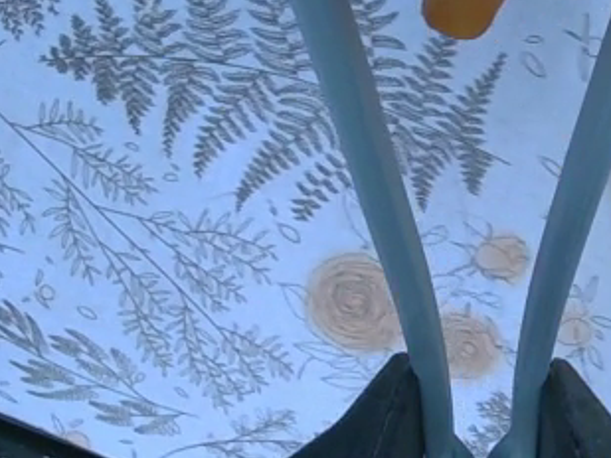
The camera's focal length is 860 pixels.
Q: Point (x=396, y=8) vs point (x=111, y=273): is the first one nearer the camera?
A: yes
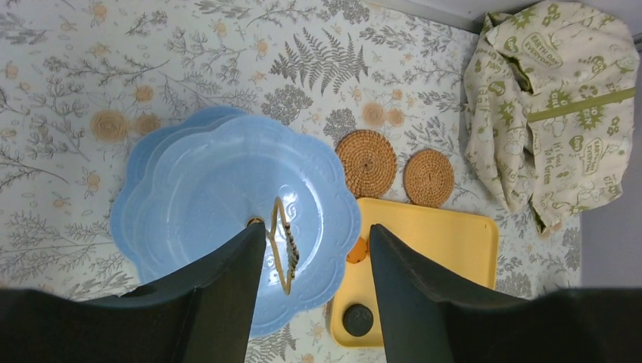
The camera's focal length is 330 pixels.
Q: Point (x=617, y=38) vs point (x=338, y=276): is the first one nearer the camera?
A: no
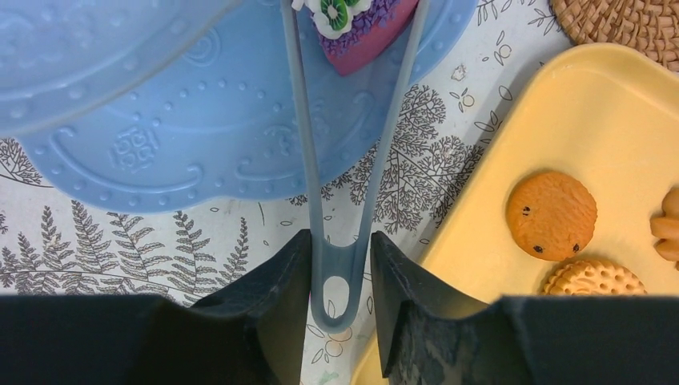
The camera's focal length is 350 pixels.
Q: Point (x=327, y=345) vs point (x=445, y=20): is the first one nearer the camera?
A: no
